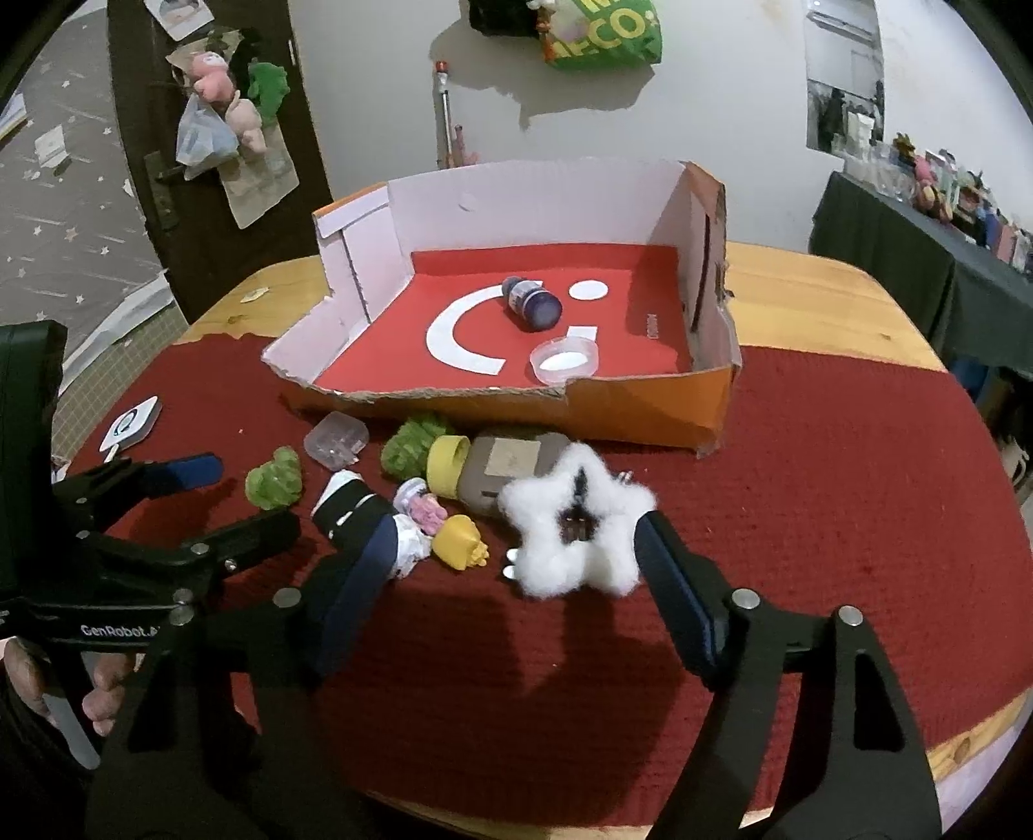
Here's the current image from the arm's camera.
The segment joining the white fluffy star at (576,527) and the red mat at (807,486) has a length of 125mm.
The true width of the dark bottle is 29mm.
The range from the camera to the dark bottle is 273mm.
